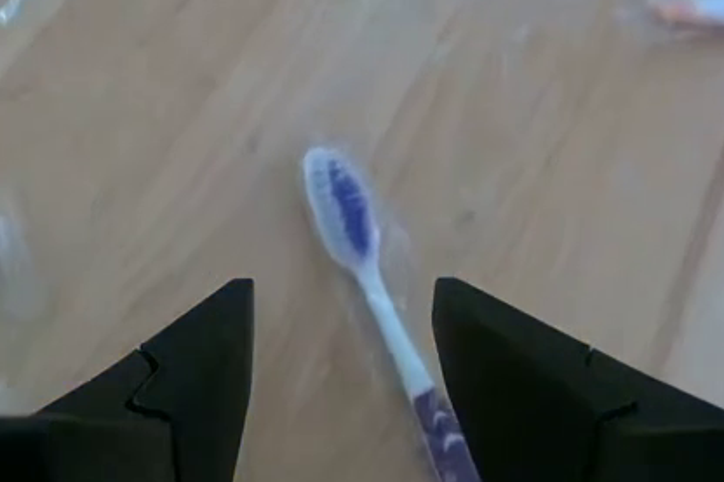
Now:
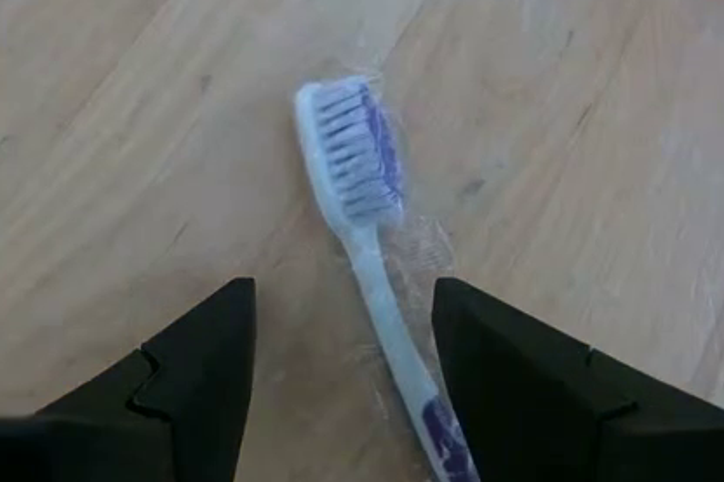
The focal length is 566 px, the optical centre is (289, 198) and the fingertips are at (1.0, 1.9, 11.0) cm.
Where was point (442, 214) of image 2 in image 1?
[442, 241]
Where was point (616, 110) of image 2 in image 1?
[578, 151]
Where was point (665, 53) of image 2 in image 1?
[614, 104]
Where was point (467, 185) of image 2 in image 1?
[461, 215]
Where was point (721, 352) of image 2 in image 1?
[668, 345]
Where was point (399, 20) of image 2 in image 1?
[403, 85]
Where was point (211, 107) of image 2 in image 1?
[258, 163]
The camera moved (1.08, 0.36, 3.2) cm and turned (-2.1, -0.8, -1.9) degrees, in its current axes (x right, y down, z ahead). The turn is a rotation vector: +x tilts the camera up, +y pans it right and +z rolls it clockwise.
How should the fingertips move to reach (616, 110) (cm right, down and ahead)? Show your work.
In image 1: (578, 151)
Lens distortion: small
With the camera's turn undone = (578, 151) rotated by (2.1, 0.8, 1.9) degrees = (591, 139)
Disparity in y = 139 − 110 = 29 px
Pixels from centre = 139 − 198 = -59 px
Depth = (focal length × move down − pixels from centre × move ahead) / disparity = (566 × 0.36 − (-59) × 3.2) / 29 = (203.76 − (-188.8)) / 29 = 392.56 / 29 = 13.5 cm
Right of the camera = (x − centre x) × depth / focal length = (616 − 289) × 13.5 / 566 = 7.8 cm
Down from the camera = (y − centre y) × depth / focal length = (110 − 198) × 13.5 / 566 = -2.1 cm
From the fingertips = (right, down, depth) − fingertips = (7.8, -2.1, 13.5) − (1.0, 1.9, 11.0) = (6.8, -4.0, 2.5) cm
Between the fingers? no
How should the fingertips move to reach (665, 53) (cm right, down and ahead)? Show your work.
In image 1: (614, 104)
Lens distortion: small
With the camera's turn undone = (614, 104) rotated by (2.1, 0.8, 1.9) degrees = (630, 93)
Disparity in y = 93 − 53 = 40 px
Pixels from centre = 93 − 198 = -105 px
Depth = (focal length × move down − pixels from centre × move ahead) / disparity = (566 × 0.36 − (-105) × 3.2) / 40 = (203.76 − (-336)) / 40 = 539.76 / 40 = 13.5 cm
Right of the camera = (x − centre x) × depth / focal length = (665 − 289) × 13.5 / 566 = 9.0 cm
Down from the camera = (y − centre y) × depth / focal length = (53 − 198) × 13.5 / 566 = -3.5 cm
From the fingertips = (right, down, depth) − fingertips = (9.0, -3.5, 13.5) − (1.0, 1.9, 11.0) = (8.0, -5.4, 2.5) cm
Between the fingers? no
